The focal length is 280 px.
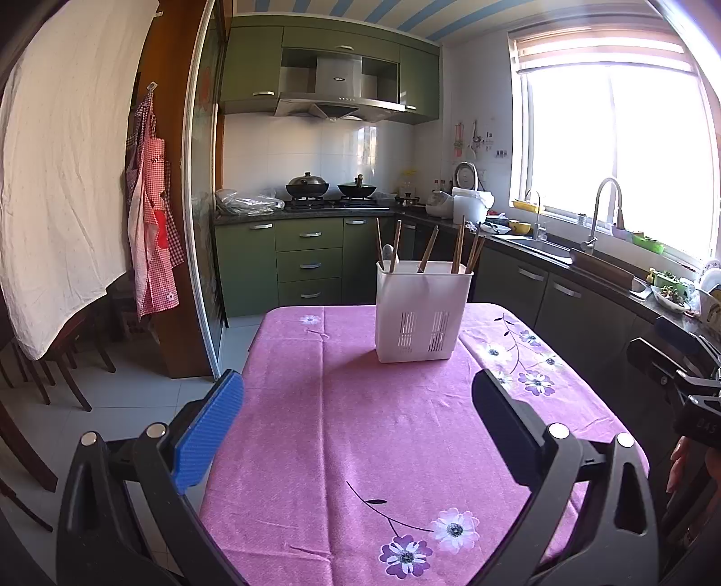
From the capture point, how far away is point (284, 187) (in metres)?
2.088

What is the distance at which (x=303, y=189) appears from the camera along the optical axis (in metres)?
1.835

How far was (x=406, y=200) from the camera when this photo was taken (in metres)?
2.155

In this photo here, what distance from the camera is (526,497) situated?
7.88 inches

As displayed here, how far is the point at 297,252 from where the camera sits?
5.998ft

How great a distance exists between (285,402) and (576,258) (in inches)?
42.19

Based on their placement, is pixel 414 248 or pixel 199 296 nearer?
pixel 199 296

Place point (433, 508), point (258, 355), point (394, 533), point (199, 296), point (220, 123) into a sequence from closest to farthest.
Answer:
point (394, 533)
point (433, 508)
point (258, 355)
point (199, 296)
point (220, 123)

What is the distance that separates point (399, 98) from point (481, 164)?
82.7cm

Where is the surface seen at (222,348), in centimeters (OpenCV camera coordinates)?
(-87.2, 33.8, 162.5)

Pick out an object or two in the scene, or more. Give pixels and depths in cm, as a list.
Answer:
- white utensil holder (422, 311): 40.7 cm

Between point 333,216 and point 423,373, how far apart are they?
156.2cm

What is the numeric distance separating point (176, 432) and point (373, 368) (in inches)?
15.08

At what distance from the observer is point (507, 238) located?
120.8 centimetres

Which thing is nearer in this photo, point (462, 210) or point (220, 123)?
point (462, 210)

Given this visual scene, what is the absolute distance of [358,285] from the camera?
209.5cm

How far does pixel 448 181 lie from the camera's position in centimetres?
203.6

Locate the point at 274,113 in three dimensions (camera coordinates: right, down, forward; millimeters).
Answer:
(-665, -1464, 1805)
